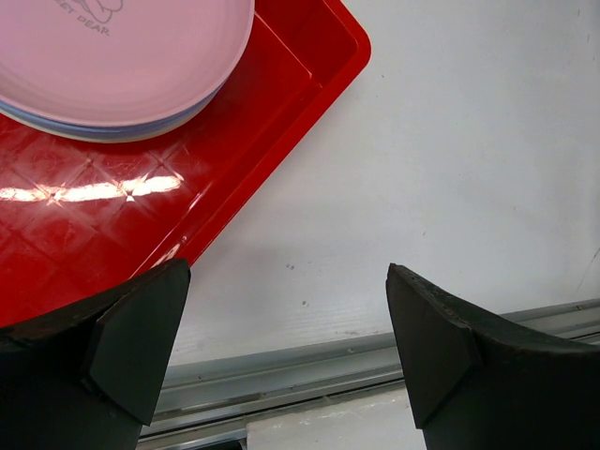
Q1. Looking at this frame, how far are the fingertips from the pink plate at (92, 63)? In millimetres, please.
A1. Approximately 187 mm

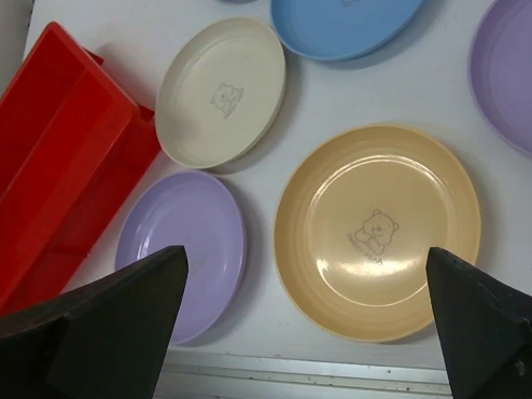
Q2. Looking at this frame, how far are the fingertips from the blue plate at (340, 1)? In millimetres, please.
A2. Approximately 417 mm

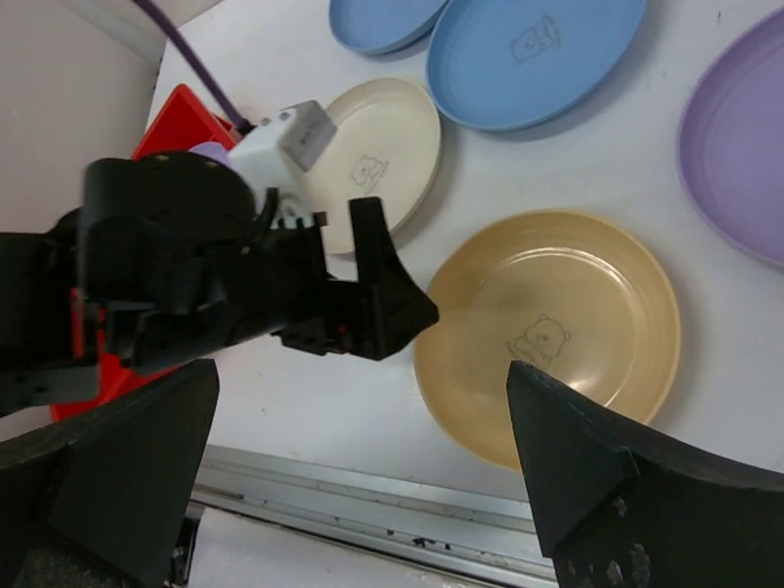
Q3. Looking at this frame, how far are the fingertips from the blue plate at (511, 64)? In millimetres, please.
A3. Approximately 428 mm

